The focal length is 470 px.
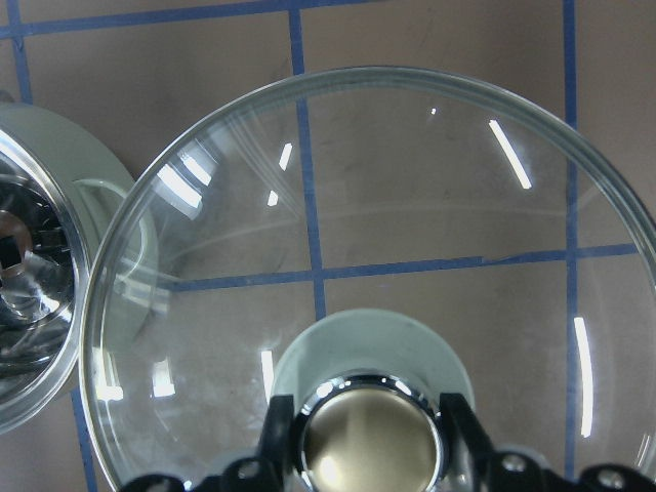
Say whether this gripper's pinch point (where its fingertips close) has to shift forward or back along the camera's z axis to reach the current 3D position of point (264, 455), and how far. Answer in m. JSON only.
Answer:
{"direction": "back", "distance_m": 0.042}

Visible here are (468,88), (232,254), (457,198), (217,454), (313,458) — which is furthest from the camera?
(457,198)

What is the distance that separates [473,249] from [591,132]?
146 mm

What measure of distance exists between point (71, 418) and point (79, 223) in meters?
0.262

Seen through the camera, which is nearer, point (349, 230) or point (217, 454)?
point (217, 454)

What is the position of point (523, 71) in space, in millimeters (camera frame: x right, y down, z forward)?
(165, -150, 412)

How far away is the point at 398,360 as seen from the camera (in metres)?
0.150

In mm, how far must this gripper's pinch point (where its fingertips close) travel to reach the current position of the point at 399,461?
30

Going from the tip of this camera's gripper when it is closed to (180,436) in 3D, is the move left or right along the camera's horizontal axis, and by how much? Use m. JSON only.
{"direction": "left", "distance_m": 0.085}

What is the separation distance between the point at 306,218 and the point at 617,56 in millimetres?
305

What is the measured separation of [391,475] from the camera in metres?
0.130

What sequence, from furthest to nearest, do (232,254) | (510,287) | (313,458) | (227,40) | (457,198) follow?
(510,287)
(227,40)
(457,198)
(232,254)
(313,458)

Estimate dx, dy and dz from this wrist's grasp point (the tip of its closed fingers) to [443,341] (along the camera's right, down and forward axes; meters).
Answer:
(0.026, -0.027, 0.000)

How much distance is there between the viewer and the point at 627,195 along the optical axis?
177 millimetres

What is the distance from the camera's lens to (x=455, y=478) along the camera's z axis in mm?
136

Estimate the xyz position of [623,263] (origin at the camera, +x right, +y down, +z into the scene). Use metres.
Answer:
(0.268, 0.019, 0.437)

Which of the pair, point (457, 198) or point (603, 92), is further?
point (603, 92)

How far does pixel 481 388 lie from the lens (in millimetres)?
455

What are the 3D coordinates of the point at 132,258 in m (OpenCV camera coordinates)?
(-0.089, 0.007, 0.209)

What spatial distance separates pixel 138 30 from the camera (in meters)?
0.407

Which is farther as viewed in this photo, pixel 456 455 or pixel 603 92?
pixel 603 92

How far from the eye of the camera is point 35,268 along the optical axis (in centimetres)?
39.6

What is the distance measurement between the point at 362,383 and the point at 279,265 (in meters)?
0.268

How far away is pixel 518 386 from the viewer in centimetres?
45.6

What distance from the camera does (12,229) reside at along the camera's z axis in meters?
0.389

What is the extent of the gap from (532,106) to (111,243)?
176mm

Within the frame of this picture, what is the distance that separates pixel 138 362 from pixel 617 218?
0.704 ft
